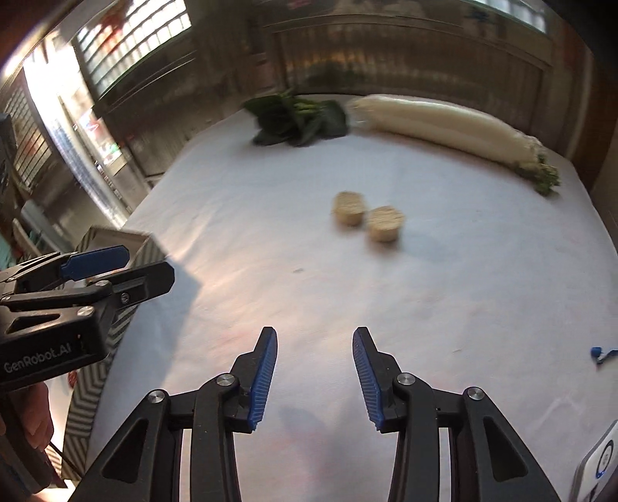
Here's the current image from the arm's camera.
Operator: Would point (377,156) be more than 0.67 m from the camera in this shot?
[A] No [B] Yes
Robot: [A]
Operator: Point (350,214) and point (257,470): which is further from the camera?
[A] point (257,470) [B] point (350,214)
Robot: [B]
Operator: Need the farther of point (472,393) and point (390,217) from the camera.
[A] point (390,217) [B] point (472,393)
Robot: [A]
